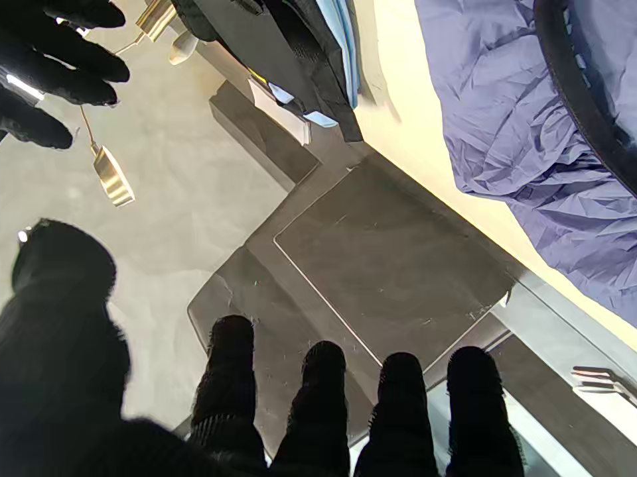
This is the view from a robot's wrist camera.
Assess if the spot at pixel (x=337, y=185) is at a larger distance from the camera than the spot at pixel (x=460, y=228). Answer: yes
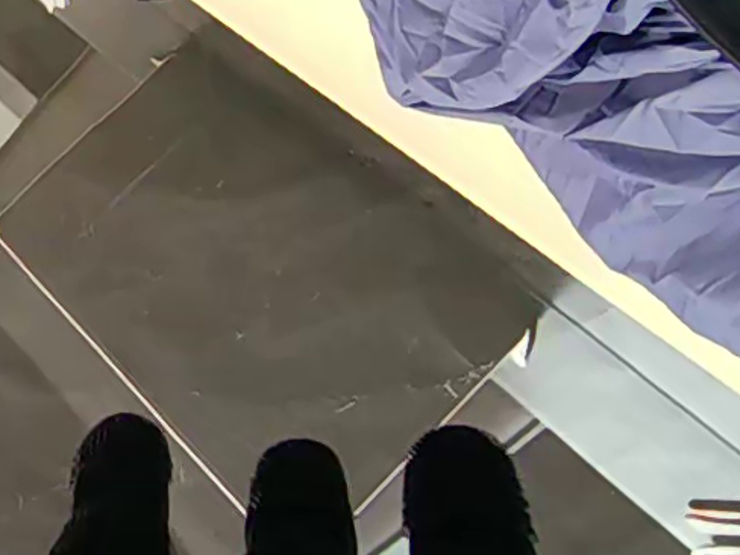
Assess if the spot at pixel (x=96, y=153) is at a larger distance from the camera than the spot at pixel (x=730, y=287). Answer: yes
